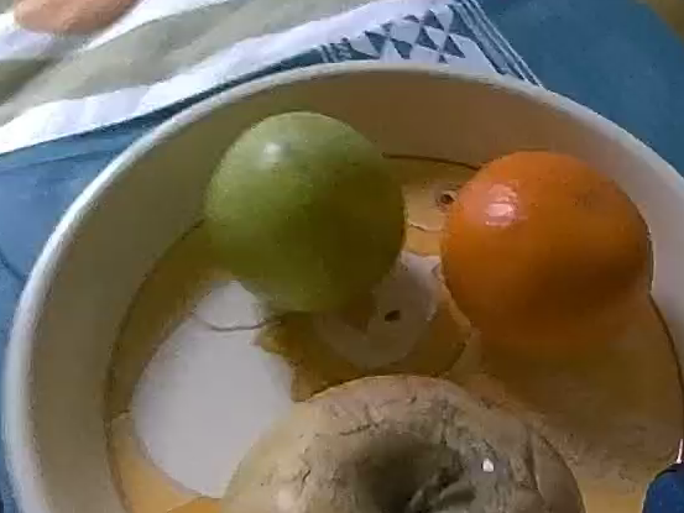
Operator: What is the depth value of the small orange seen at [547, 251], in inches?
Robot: Approximately 6.9 inches.
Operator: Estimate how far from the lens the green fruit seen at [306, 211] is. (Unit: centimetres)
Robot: About 18.7 centimetres.
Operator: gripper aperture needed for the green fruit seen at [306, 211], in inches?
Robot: Close to 2.0 inches.
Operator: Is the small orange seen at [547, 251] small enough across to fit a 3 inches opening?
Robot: yes
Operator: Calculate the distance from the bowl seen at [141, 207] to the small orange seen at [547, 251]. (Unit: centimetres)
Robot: It comes to 11.5 centimetres.
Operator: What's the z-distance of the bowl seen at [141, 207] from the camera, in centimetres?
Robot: I'd say 21.7 centimetres.
